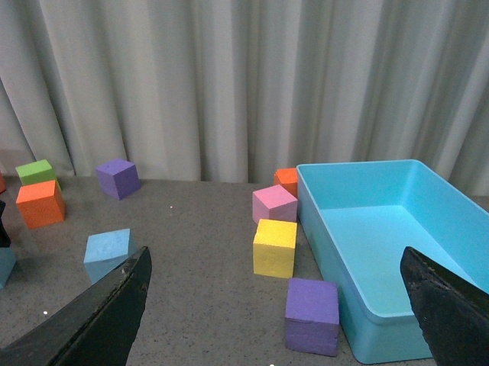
the purple cube located at <311, 309> height off gripper centerline, wrist view ... down by 22 cm
remaining end effector advance to the purple cube located at <311, 309> ... 15 cm
the purple cube located at <311, 309> lateral position vs fingertips ... right by 7 cm
